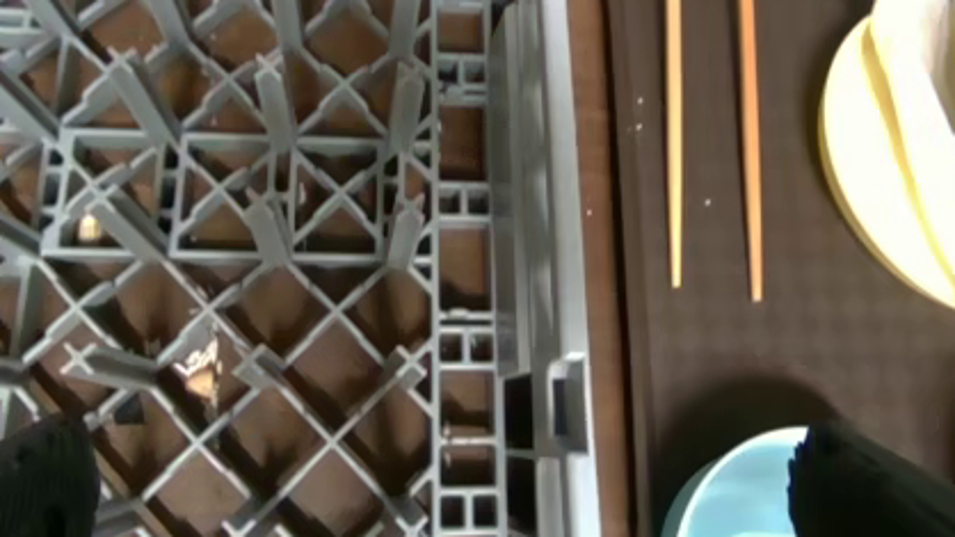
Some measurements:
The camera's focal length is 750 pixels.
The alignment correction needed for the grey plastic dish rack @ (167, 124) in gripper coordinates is 0.12 meters to the left and 0.04 meters down.
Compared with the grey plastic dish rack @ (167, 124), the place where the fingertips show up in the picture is lower.
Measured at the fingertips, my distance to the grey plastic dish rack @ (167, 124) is 0.26 meters.
